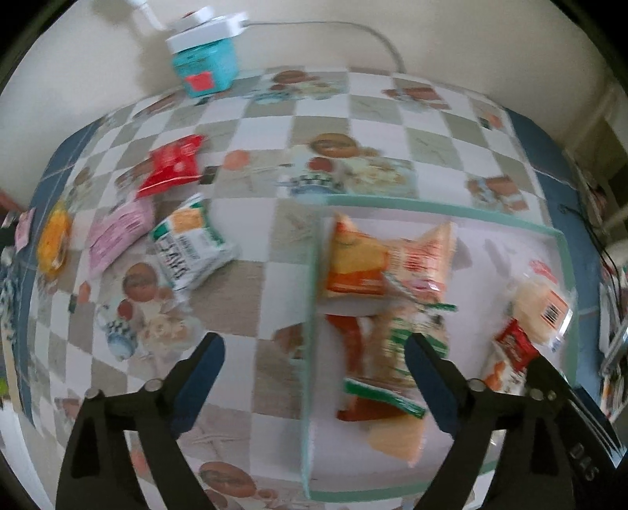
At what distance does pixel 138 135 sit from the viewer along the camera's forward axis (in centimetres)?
26.0

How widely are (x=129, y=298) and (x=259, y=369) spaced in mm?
149

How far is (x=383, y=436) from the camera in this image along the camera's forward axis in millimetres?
126

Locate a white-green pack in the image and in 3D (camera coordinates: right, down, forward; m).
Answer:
[188,243], at (-0.098, -0.020, 0.171)

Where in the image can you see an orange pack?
(53, 239)

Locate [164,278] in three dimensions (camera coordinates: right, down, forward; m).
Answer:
(-0.136, 0.008, 0.192)

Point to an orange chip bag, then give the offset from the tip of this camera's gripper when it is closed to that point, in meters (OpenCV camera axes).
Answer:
(393,258), offset (0.051, -0.042, 0.016)

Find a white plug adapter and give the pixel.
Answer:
(208, 33)

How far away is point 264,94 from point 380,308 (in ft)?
1.005

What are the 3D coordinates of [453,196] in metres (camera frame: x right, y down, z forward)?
(0.142, -0.074, 0.207)

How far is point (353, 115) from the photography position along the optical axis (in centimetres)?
24.2

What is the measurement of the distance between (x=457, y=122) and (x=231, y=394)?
409 mm

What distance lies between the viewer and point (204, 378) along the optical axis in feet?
0.279

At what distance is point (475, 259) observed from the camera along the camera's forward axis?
186 mm

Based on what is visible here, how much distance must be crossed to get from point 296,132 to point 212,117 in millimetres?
129

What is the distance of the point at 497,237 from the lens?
0.192 metres

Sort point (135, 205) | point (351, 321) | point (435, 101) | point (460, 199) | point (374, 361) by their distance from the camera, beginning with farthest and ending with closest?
point (435, 101) → point (460, 199) → point (135, 205) → point (351, 321) → point (374, 361)

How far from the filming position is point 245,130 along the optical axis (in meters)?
0.240

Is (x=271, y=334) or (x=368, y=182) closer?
(x=271, y=334)

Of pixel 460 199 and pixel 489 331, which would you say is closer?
pixel 489 331

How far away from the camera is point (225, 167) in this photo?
22.4 centimetres

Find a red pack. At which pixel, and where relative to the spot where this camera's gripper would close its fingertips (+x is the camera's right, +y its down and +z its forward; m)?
[172,165], offset (-0.132, -0.133, 0.053)

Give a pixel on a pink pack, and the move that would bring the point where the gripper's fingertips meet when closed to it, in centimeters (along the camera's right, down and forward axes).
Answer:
(117, 235), offset (-18.9, -6.8, 4.5)
